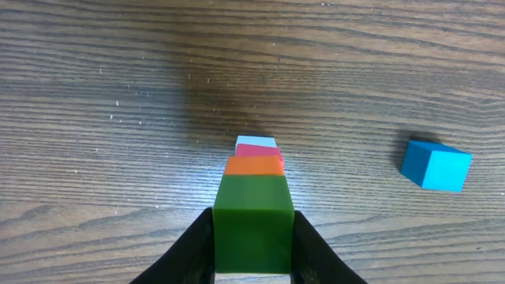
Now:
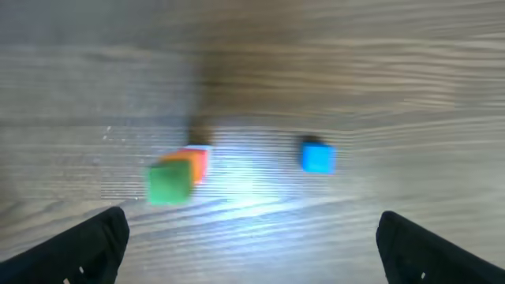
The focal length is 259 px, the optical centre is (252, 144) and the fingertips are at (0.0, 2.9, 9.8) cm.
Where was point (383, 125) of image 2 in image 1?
out of view
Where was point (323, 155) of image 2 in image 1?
[456, 162]
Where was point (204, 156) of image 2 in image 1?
[277, 153]
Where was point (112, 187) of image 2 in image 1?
[122, 190]
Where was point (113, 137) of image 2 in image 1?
[122, 118]
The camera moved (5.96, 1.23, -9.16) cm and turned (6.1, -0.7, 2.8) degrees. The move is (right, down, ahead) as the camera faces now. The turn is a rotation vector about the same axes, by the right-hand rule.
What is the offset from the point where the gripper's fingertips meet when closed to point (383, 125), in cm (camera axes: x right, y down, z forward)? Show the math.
Match in image 1: out of view, so can't triangulate
Estimated depth ≈ 26.2 cm
Right of the camera = (x − centre x) × depth / focal length = (383 − 252) × 26.2 / 259 = 13.3 cm
Down from the camera = (y − centre y) × depth / focal length = (125 − 144) × 26.2 / 259 = -1.9 cm
From the fingertips = (right, down, depth) − fingertips = (13.3, -1.9, 26.2) − (0.0, 2.9, 9.8) = (13.3, -4.8, 16.4) cm
Between the fingers? no
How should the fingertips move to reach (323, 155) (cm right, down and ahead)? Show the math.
Match in image 1: (456, 162)
Lens distortion: small
With the camera's turn undone = (456, 162) rotated by (-6.1, 0.7, -2.8) degrees = (465, 180)
Disparity in x = 465 − 323 = 142 px
Pixels from centre = 465 − 252 = 213 px
Depth = (focal length × move right − pixels from centre × move ahead) / disparity = (259 × 5.96 − 213 × (-9.16)) / 142 = (1543.64 − (-1951.08)) / 142 = 3494.72 / 142 = 24.6 cm
Right of the camera = (x − centre x) × depth / focal length = (323 − 252) × 24.6 / 259 = 6.7 cm
Down from the camera = (y − centre y) × depth / focal length = (155 − 144) × 24.6 / 259 = 1.0 cm
From the fingertips = (right, down, depth) − fingertips = (6.7, 1.0, 24.6) − (0.0, 2.9, 9.8) = (6.7, -1.9, 14.8) cm
Between the fingers? no
